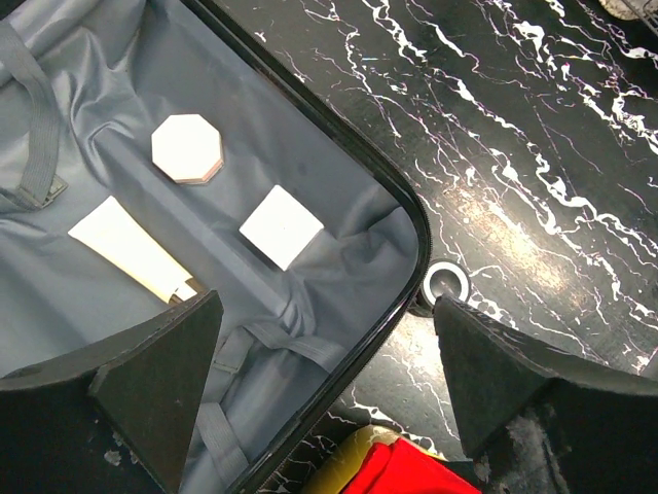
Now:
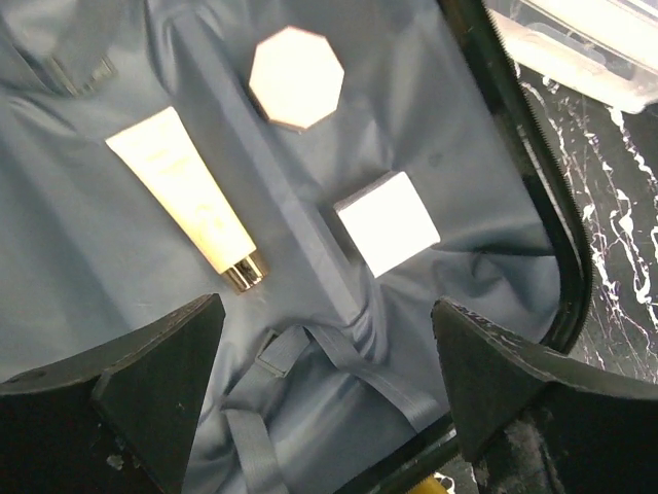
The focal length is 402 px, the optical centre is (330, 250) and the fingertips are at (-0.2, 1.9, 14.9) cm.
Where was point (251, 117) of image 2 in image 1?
[164, 184]
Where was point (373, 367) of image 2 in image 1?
[296, 338]
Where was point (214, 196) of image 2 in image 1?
[152, 247]
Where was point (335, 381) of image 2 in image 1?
[275, 362]
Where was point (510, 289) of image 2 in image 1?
[392, 246]
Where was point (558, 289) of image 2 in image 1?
[414, 229]
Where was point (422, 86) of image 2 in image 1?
[269, 122]
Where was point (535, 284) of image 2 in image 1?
[399, 233]
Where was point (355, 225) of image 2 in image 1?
[254, 235]
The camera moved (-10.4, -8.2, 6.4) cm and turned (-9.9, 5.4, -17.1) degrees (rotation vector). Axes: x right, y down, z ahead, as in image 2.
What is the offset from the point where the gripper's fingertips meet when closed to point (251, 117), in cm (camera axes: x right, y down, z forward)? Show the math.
Same point in image 1: (164, 184)
Lens distortion: small
Without the rotation = (164, 184) rotated by (9.9, -5.4, 17.1) degrees = (148, 48)
Shift in x = 148 - 251 = -103 px
Pixels from centre = 148 - 330 = -182 px
Depth = (focal length · move right - pixels from centre · move ahead) / shift = (402 · (-10.4) - (-182) · 6.4) / (-103) = (-4180.8 - (-1164.8)) / (-103) = -3016 / (-103) = 29.3 cm
Right of the camera = (x - centre x) · depth / focal length = (251 - 330) · 29.3 / 402 = -5.8 cm
Down from the camera = (y - centre y) · depth / focal length = (117 - 250) · 29.3 / 402 = -9.7 cm
Offset = (right, down, depth) - fingertips = (-5.8, -9.7, 29.3) - (-0.2, 1.9, 14.9) = (-5.6, -11.6, 14.4) cm
Would closing now pinch that exact spot? no
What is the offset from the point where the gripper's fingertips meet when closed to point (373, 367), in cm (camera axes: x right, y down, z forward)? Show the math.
Same point in image 1: (296, 338)
Lens distortion: small
Without the rotation = (296, 338) rotated by (9.9, -5.4, 17.1) degrees = (245, 250)
Shift in x = 245 - 373 = -128 px
Pixels from centre = 245 - 330 = -85 px
Depth = (focal length · move right - pixels from centre · move ahead) / shift = (402 · (-10.4) - (-85) · 6.4) / (-128) = (-4180.8 - (-544)) / (-128) = -3636.8 / (-128) = 28.4 cm
Right of the camera = (x - centre x) · depth / focal length = (373 - 330) · 28.4 / 402 = 3.0 cm
Down from the camera = (y - centre y) · depth / focal length = (367 - 250) · 28.4 / 402 = 8.3 cm
Offset = (right, down, depth) - fingertips = (3.0, 8.3, 28.4) - (-0.2, 1.9, 14.9) = (3.2, 6.4, 13.5) cm
Would closing now pinch that exact spot? no
